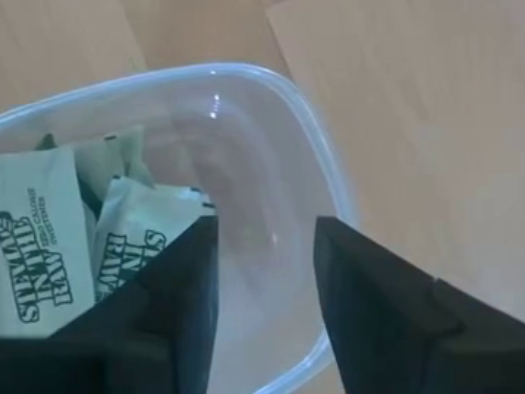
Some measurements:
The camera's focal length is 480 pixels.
Say how the jaws should travel, in their own frame, to arrive at the pale green packet located at 21,183. Answer in m. Count left and up and forward as positive.
(+0.066, +0.002, +0.027)
